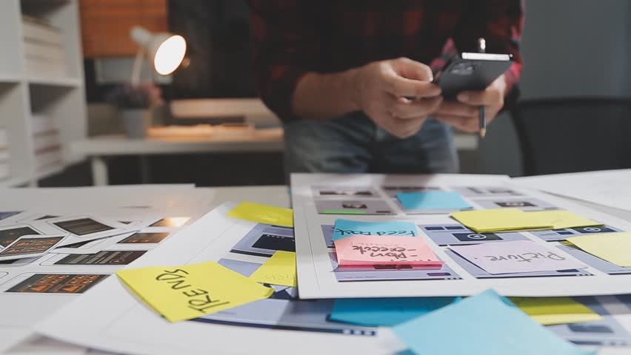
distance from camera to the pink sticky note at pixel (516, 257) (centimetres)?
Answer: From where the picture was taken, the pink sticky note at pixel (516, 257) is about 47.9 cm away.
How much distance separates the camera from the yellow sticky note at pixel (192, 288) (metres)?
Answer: In camera coordinates, the yellow sticky note at pixel (192, 288) has a depth of 0.432 m.
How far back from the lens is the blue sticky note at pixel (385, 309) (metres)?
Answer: The blue sticky note at pixel (385, 309) appears at a camera distance of 0.411 m.
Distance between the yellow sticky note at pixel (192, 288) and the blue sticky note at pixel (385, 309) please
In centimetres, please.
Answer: The 3D distance between the yellow sticky note at pixel (192, 288) and the blue sticky note at pixel (385, 309) comes to 13.6 cm.
